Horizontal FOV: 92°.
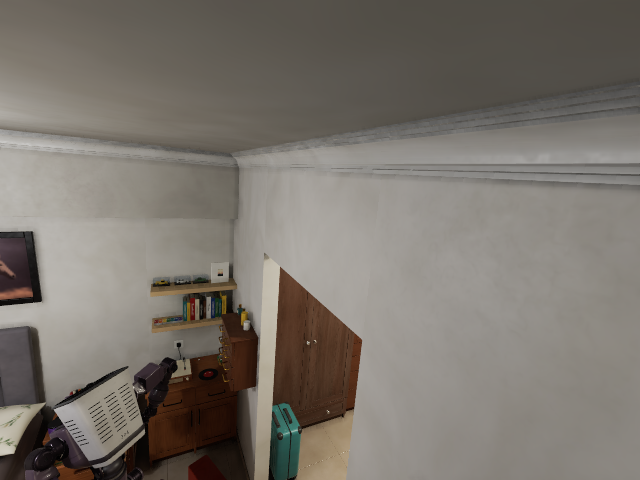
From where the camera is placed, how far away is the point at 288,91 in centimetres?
51.5

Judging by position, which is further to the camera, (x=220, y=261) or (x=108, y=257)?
(x=220, y=261)

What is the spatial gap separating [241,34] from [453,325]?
0.692 m

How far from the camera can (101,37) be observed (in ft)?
1.149

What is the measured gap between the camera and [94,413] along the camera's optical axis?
5.345 ft

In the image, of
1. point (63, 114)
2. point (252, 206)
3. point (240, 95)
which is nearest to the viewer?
point (240, 95)

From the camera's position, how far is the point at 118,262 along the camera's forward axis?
8.673 ft

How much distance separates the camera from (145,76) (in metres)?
0.494

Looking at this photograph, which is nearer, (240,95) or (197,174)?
(240,95)

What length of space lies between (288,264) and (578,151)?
4.470 ft

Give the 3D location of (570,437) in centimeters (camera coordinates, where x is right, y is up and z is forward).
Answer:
(41.5, -32.7, 50.8)

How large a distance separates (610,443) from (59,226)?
3.190 meters

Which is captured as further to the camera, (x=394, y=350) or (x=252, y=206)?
(x=252, y=206)

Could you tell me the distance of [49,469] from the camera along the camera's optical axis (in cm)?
158.5

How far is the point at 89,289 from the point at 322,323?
6.774ft

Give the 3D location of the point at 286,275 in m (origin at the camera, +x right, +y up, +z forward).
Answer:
(-0.300, -0.318, 2.741)

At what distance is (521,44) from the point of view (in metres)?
0.287

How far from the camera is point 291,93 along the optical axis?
52.6 centimetres

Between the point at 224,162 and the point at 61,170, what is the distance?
3.752 ft

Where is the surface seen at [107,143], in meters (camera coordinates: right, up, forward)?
(-1.546, 0.702, 2.228)

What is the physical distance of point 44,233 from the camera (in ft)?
7.810

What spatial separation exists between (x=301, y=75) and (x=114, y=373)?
222.5 cm

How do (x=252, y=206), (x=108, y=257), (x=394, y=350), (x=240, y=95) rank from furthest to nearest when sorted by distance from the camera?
(x=108, y=257)
(x=252, y=206)
(x=394, y=350)
(x=240, y=95)
